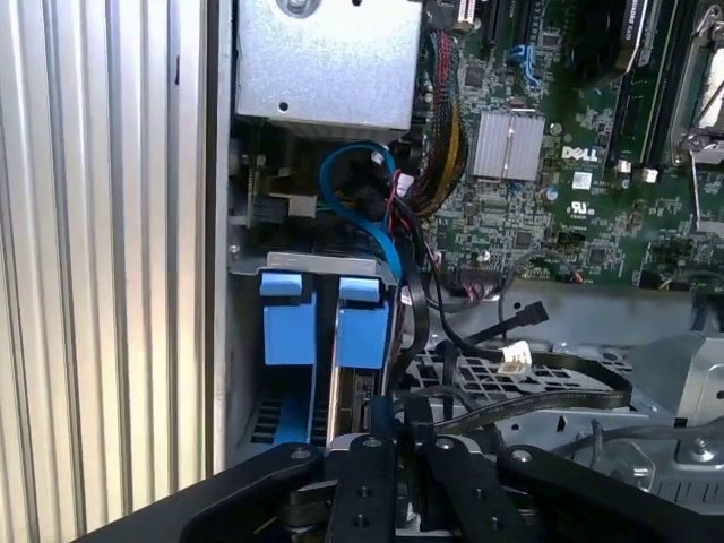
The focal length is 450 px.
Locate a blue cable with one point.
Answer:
(378, 233)

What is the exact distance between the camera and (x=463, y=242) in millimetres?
319

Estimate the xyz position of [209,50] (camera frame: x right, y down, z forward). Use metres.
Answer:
(-0.051, -0.075, 0.148)

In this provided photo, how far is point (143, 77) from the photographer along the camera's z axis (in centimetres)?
30.3

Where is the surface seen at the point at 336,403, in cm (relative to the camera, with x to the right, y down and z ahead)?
(-1.2, 5.8, 20.3)

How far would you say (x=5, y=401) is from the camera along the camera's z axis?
13.74 inches

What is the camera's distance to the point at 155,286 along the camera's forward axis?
0.336m

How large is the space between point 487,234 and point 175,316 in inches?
9.48

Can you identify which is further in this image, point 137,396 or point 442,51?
point 137,396

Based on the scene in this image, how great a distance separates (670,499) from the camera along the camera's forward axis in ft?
0.927

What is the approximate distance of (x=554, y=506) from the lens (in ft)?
0.310

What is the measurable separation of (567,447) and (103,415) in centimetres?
34.3

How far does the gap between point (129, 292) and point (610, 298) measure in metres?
0.370

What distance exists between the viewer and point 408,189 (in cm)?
25.5

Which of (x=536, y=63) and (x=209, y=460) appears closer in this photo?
(x=209, y=460)

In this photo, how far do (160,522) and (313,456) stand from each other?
1.44 inches

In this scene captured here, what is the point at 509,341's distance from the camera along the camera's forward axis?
352 mm

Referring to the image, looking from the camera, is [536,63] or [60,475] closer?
[536,63]
